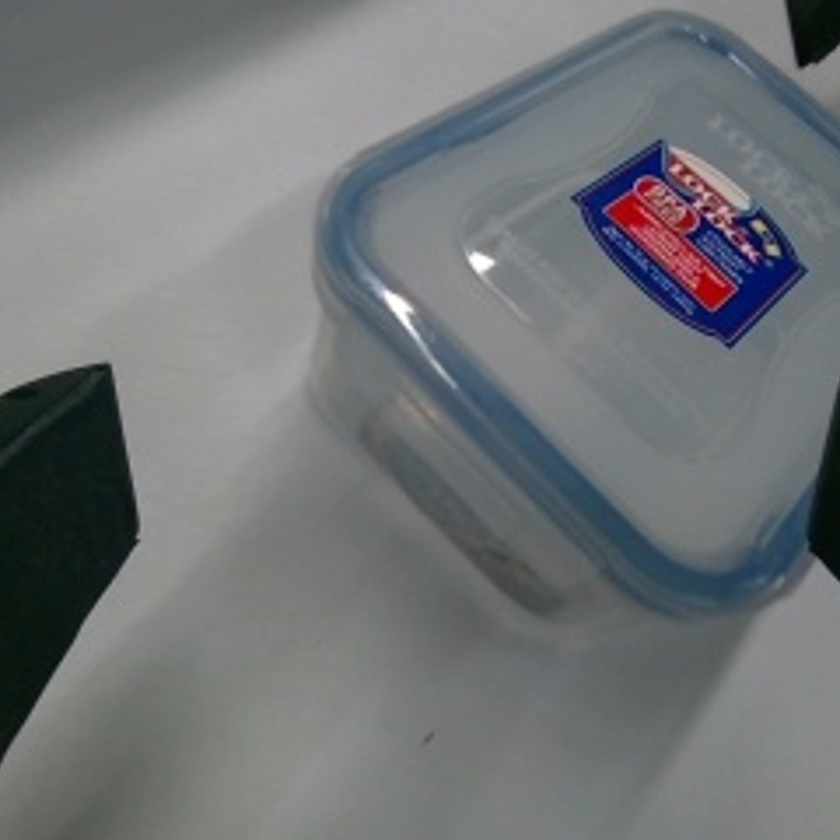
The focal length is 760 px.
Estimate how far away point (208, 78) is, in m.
0.194
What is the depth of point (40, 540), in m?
0.075
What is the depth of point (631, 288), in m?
0.124
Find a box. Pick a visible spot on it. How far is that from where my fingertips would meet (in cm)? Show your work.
Where the fingertips would meet: at (488, 433), depth ≈ 11.2 cm
Box: at (638, 323), depth ≈ 12.1 cm
Forward = object depth - fingertip depth = 12.1 - 11.2 = 0.9 cm
Right of the fingertips ≈ 2.5 cm
Down from the fingertips ≈ -1.7 cm
Straight-line distance = √(forward² + right² + down²) = √(0.9² + 2.5² + (-1.7)²) = 3.2 cm
